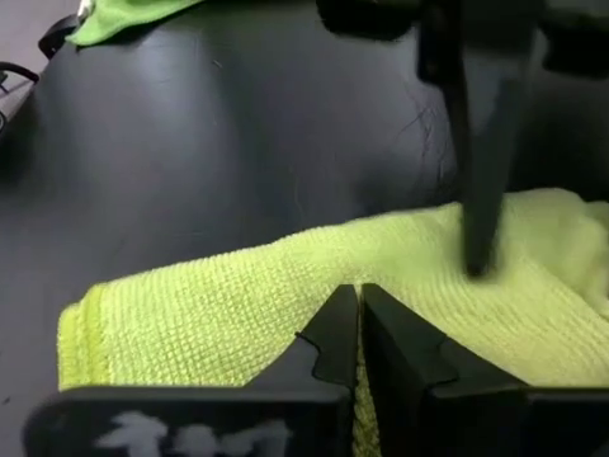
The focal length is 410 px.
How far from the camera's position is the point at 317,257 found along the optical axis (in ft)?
0.40

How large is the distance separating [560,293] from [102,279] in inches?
6.38

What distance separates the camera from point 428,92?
0.19 metres

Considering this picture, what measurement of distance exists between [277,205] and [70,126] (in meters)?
0.16

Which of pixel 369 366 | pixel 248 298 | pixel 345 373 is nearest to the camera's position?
pixel 345 373

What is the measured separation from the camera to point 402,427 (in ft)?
0.23

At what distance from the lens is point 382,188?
0.534 ft

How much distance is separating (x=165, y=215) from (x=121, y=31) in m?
0.21

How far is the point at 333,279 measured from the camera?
4.54 inches

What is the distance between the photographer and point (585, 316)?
9.5 centimetres

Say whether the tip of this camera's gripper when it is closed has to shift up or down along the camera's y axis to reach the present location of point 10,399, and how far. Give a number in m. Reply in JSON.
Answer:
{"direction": "down", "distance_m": 0.040}

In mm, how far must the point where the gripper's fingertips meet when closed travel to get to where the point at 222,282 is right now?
39

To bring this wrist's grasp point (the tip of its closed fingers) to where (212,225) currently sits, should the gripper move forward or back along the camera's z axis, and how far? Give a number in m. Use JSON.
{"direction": "forward", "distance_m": 0.064}

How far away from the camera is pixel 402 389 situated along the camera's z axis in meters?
0.07

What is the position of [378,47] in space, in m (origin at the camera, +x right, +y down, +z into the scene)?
(0.041, -0.099, 0.224)

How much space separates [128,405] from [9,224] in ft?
0.71

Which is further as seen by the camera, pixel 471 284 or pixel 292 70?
pixel 292 70

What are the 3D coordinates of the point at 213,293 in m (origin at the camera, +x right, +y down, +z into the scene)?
(-0.026, 0.019, 0.119)

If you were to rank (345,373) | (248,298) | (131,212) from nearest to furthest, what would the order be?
(345,373) < (248,298) < (131,212)

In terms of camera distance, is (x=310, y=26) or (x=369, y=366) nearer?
(x=369, y=366)

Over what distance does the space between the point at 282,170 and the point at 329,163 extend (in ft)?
0.07

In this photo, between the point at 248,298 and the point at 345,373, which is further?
the point at 248,298

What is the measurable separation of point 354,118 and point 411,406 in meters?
0.15

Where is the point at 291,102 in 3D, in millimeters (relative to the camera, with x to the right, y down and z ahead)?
(-7, -65, 213)

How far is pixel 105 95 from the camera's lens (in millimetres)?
263

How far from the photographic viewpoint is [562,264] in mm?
106

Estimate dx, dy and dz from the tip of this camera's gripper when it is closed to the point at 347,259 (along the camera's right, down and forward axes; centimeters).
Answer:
(-0.1, -1.0, 0.9)
